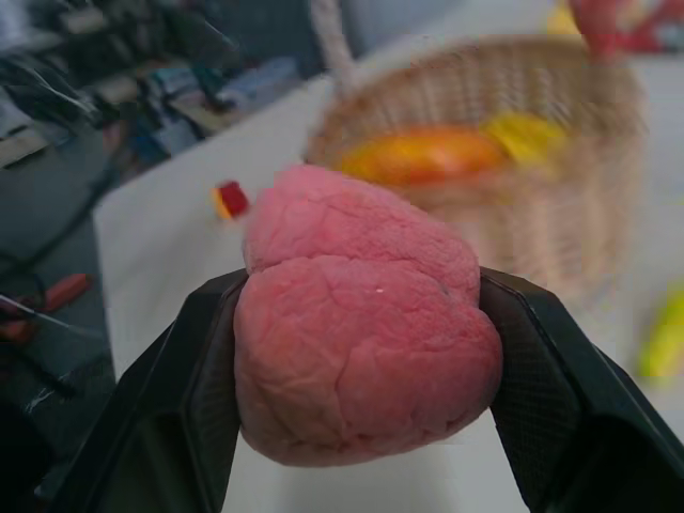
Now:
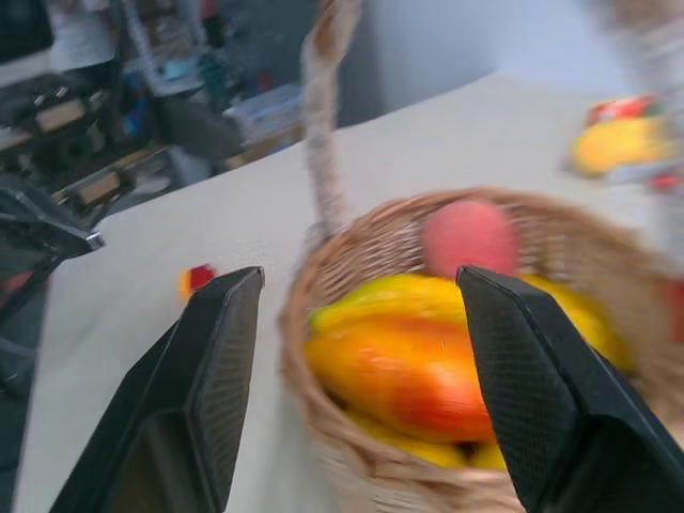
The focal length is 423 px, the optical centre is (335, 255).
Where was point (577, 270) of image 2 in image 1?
[555, 104]
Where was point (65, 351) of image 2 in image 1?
[121, 267]
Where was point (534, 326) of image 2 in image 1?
on the gripper
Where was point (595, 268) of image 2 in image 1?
[569, 95]
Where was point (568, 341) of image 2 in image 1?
on the gripper
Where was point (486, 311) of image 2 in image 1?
on the gripper
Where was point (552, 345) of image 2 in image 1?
on the gripper
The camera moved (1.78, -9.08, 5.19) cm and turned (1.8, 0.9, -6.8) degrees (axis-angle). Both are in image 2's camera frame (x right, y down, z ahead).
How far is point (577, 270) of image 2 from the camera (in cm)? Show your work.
Match in image 1: (555, 104)
Lens distortion: small
With the camera's turn undone = (555, 104) rotated by (-1.8, -0.9, 6.8) degrees = (560, 146)
Shift in y = 146 - 270 = -124 px
Pixels from centre = 146 - 255 = -109 px
Depth = (focal length * move down - pixels from centre * move ahead) / shift = (423 * (-9.08) - (-109) * 5.19) / (-124) = (-3840.84 - (-565.71)) / (-124) = -3275.13 / (-124) = 26.4 cm
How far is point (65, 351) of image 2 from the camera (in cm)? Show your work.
Match in image 1: (121, 267)
Lens distortion: small
With the camera's turn undone = (121, 267) rotated by (-1.8, -0.9, 6.8) degrees = (112, 254)
Shift in y = 254 - 351 = -97 px
Pixels from centre = 254 - 255 = -1 px
Depth = (focal length * move down - pixels from centre * move ahead) / shift = (423 * (-9.08) - (-1) * 5.19) / (-97) = (-3840.84 - (-5.19)) / (-97) = -3835.65 / (-97) = 39.5 cm
